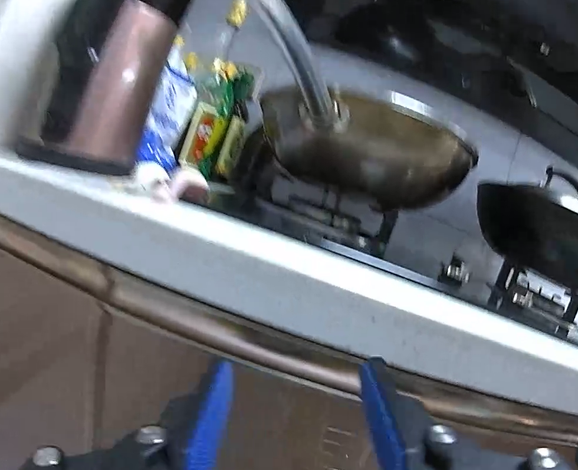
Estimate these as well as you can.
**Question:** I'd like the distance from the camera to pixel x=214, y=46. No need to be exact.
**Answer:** 56 centimeters

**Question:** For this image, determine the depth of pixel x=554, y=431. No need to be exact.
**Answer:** 23 centimeters

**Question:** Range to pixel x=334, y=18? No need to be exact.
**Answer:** 67 centimeters

